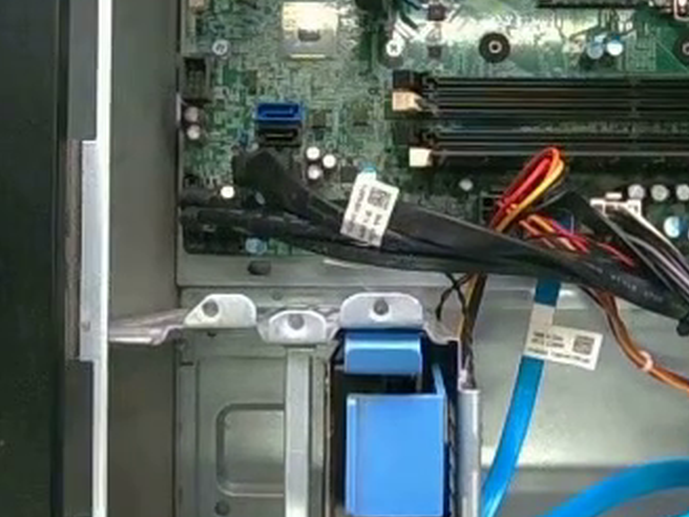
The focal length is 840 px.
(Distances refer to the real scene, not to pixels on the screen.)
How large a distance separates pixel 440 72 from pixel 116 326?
0.179m

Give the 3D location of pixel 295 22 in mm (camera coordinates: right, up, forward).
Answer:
(-19, 91, 320)

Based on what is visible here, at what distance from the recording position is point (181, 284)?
1.087 ft

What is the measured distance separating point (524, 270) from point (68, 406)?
0.142 metres

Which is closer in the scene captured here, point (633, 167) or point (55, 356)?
point (55, 356)

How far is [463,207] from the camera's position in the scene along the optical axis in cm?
31.7

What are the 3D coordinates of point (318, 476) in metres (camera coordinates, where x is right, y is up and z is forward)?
(-0.006, -0.048, 0.187)

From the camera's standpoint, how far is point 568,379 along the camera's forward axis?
0.330 metres

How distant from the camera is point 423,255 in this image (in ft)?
0.822

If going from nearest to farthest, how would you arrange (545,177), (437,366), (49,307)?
(49,307), (437,366), (545,177)

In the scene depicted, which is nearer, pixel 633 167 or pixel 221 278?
pixel 633 167

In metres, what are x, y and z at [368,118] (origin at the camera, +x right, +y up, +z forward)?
(0.010, 0.053, 0.319)

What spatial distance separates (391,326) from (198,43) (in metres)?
0.185

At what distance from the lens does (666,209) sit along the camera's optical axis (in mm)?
310

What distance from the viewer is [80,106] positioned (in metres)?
0.169

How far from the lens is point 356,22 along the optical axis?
1.049 ft

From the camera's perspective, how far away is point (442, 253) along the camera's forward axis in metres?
0.249

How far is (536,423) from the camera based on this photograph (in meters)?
0.331

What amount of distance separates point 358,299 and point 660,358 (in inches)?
7.58

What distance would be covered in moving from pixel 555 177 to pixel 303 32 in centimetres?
12.2

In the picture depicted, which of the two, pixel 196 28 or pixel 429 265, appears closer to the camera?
pixel 429 265

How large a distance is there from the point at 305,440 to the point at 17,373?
60 millimetres

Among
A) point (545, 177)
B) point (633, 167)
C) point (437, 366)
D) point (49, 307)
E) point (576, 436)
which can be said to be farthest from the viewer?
point (576, 436)
